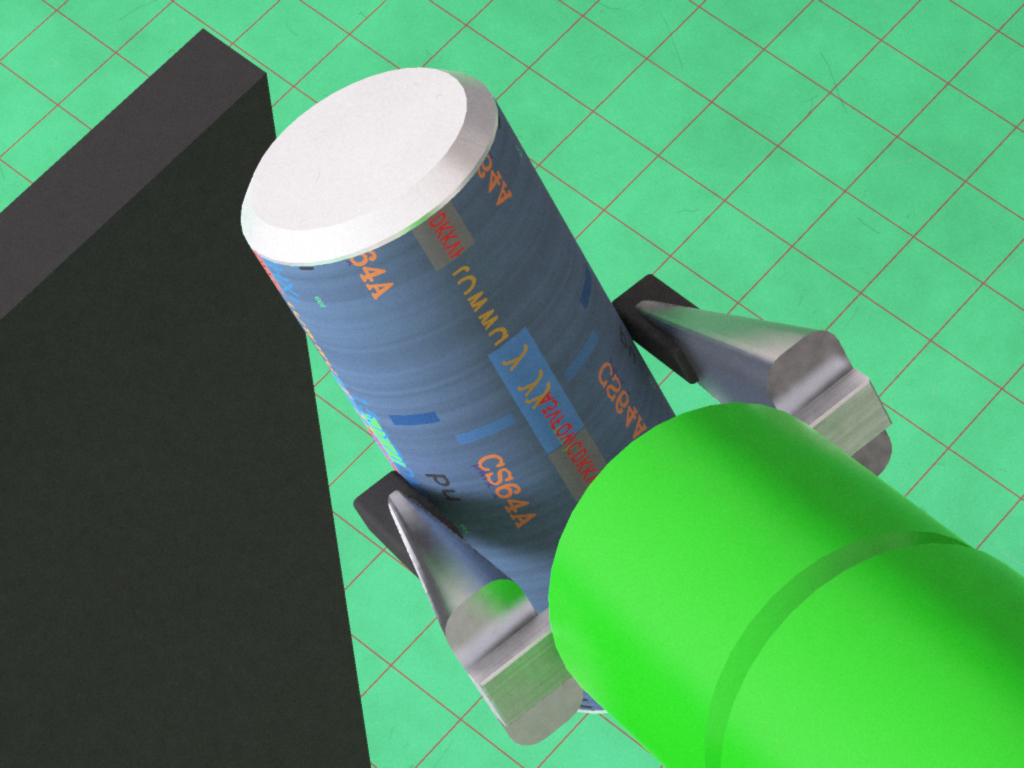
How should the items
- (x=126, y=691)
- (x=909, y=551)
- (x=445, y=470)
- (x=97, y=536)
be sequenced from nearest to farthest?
(x=909, y=551)
(x=445, y=470)
(x=97, y=536)
(x=126, y=691)

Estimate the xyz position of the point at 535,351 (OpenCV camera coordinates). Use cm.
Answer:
(0.4, -0.6, 63.4)

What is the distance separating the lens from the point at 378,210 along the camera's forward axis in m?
0.612

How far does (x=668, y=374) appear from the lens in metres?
1.758

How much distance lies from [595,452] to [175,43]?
1257 mm

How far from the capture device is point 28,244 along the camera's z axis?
2.480 ft

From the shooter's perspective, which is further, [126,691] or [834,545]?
[126,691]

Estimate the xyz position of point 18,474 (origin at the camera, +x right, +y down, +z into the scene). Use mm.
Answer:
(-115, 21, 795)

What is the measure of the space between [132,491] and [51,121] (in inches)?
40.46

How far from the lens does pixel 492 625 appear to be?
1.984 feet

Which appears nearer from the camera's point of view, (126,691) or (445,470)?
(445,470)

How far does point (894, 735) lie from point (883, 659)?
15 millimetres

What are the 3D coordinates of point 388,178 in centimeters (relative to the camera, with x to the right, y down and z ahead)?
(-2.2, -3.7, 61.8)

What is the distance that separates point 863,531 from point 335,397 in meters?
1.213

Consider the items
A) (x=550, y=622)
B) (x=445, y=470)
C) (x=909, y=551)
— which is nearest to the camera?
(x=909, y=551)

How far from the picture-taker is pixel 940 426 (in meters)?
1.738

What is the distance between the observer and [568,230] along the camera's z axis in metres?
0.648

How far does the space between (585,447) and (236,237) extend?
0.190m

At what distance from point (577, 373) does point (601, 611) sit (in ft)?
0.248

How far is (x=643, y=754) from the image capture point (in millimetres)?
1650

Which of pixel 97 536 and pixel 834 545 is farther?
pixel 97 536

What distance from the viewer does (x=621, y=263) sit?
5.884 feet

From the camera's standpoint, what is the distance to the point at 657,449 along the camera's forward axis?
0.586 meters
